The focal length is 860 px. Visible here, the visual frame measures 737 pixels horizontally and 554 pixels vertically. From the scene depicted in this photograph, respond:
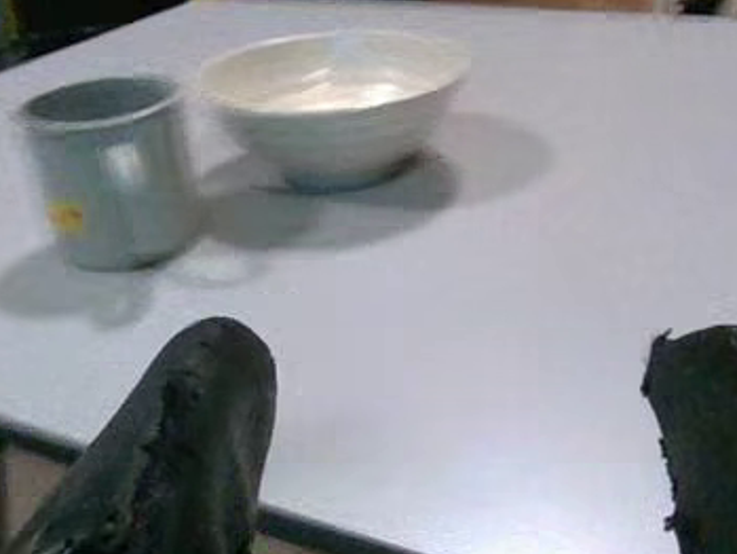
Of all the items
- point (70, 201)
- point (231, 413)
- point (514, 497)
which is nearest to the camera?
point (231, 413)

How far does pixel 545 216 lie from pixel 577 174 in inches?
2.25

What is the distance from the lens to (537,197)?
486 millimetres

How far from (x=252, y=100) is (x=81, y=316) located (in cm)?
20.0

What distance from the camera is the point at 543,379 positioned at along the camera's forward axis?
34.5 centimetres

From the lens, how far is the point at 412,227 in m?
0.47

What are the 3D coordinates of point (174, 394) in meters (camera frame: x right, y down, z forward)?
(-0.017, 0.011, 0.078)

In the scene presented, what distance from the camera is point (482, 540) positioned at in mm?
275

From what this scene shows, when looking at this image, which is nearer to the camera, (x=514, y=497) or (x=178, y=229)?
(x=514, y=497)

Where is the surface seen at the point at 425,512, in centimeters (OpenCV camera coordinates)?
(2.0, 7.9, 28.8)

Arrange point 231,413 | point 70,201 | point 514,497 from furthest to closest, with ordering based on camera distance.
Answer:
point 70,201 → point 514,497 → point 231,413

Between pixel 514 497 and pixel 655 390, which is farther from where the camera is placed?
pixel 514 497

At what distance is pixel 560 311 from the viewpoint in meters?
0.38

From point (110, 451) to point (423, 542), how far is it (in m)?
0.22

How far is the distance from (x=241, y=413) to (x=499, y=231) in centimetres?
38.2

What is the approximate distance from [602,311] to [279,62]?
286 mm

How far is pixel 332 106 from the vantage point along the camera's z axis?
552 mm

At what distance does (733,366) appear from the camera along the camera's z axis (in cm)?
8.2

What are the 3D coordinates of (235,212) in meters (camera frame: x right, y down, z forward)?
(-0.076, -0.037, 0.501)

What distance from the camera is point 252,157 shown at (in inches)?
22.43

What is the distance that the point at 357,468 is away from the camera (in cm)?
31.0

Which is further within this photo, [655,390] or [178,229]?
[178,229]

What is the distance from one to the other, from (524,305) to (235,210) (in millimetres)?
193
